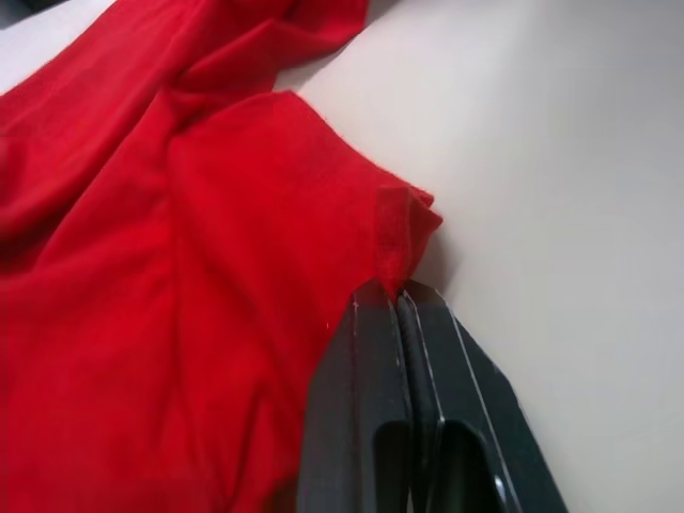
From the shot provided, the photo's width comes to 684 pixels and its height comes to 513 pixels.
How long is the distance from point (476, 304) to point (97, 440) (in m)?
0.095

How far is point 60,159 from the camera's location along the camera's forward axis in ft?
0.638

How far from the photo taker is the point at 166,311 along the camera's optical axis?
0.403ft

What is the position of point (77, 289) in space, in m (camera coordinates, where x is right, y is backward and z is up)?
(-0.087, -0.138, -0.011)

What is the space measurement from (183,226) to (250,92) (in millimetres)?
82

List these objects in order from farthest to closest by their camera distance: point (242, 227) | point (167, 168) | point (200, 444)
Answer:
point (167, 168), point (242, 227), point (200, 444)

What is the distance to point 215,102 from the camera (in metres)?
0.187

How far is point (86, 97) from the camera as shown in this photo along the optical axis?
0.231 meters

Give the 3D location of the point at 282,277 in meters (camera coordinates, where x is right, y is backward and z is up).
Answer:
(-0.015, -0.107, -0.005)

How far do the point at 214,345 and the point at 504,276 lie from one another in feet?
0.234

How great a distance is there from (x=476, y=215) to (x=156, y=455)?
0.093 meters

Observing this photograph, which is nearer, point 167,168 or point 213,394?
point 213,394

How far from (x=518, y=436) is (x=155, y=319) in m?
0.102

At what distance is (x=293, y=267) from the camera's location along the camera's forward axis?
10.8 cm

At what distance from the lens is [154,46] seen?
0.750 ft

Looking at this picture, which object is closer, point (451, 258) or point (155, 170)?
point (451, 258)

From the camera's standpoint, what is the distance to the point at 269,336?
0.097 m

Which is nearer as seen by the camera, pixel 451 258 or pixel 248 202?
pixel 451 258

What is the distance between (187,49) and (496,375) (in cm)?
19.9

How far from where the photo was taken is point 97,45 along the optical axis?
10.81 inches

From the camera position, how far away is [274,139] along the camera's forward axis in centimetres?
15.4

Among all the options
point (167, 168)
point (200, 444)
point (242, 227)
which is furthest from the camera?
point (167, 168)

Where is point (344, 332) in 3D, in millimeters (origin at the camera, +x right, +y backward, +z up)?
(1, -72, -13)
